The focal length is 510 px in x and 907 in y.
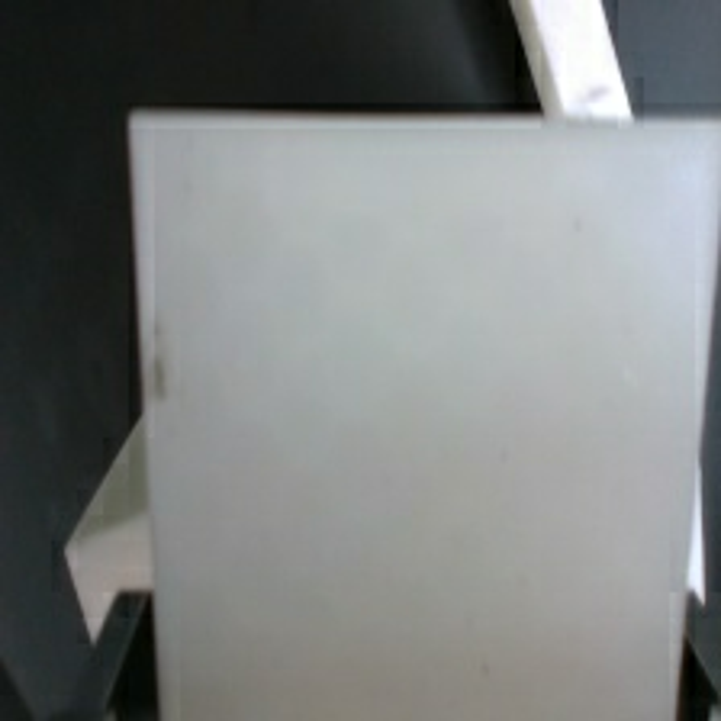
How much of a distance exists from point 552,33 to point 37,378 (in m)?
0.240

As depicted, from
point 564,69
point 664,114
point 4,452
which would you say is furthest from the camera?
point 4,452

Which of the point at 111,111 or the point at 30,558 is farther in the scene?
the point at 30,558

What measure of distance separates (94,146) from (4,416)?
92 millimetres

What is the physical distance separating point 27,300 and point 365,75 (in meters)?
0.165

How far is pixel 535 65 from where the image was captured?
19.7 cm

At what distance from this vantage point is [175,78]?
0.215 m

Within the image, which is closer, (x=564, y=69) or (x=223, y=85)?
(x=564, y=69)

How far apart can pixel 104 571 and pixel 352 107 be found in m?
0.149

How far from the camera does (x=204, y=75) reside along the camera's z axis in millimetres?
214

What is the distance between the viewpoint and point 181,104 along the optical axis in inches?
8.54

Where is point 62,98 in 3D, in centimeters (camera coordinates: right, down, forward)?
(-12.9, -6.2, 21.8)

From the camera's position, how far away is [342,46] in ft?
0.689

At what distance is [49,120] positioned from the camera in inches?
8.64

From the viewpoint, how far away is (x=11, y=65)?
0.708 feet

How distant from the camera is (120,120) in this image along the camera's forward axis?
21.9cm

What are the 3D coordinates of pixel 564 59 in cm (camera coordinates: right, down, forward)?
(7.1, -5.9, 18.2)

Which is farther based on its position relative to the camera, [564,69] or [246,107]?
[246,107]

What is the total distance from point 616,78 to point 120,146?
19.9 centimetres

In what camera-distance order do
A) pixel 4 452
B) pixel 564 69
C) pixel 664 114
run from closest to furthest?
pixel 564 69 → pixel 664 114 → pixel 4 452

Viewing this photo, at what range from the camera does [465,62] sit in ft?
0.689

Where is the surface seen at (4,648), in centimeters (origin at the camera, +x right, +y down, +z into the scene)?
(-19.3, 8.9, 27.1)
